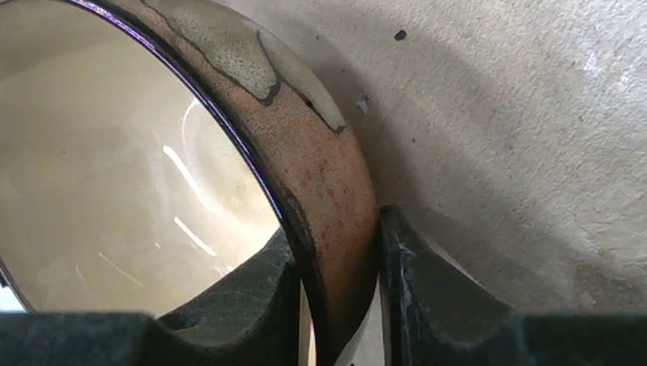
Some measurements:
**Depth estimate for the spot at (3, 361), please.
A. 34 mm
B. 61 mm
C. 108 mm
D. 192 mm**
A

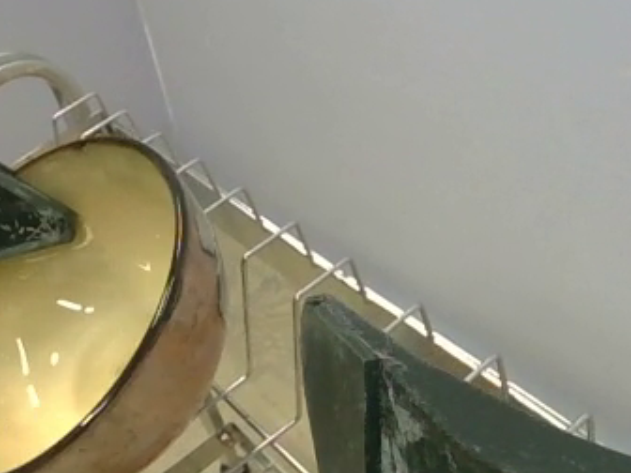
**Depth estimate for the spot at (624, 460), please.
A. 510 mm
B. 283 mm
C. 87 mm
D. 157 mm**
C

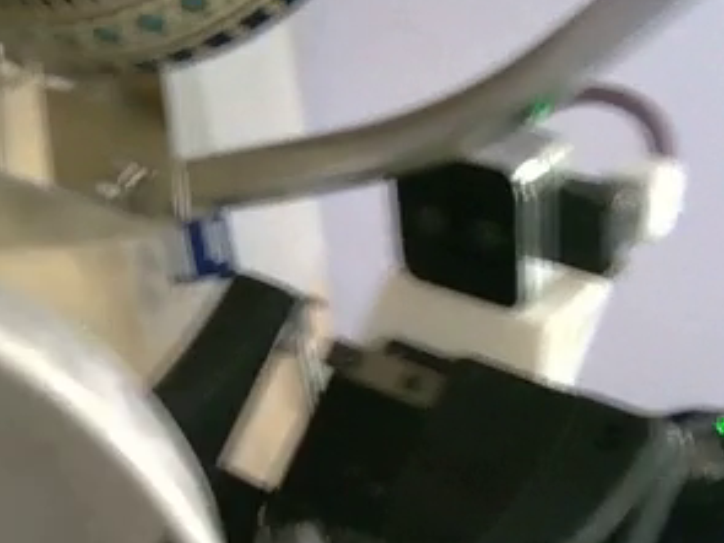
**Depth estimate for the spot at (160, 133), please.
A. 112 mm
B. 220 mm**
B

